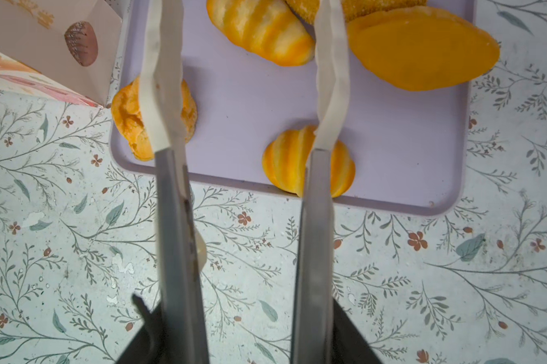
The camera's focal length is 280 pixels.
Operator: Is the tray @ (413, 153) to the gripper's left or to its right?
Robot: Right.
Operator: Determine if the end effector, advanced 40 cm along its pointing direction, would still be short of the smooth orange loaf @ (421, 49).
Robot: Nope.
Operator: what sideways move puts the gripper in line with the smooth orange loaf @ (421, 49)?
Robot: 15.8 cm to the right.
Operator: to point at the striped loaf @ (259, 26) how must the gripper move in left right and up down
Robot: 1.4 cm to the right and 7.0 cm up.
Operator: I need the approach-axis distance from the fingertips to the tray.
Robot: 19.4 cm.
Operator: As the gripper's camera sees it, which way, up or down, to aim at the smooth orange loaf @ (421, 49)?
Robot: Up.
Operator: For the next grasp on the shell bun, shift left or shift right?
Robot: Right.
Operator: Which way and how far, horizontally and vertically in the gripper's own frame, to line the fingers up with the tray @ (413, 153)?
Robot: 17.4 cm to the right and 4.1 cm down.
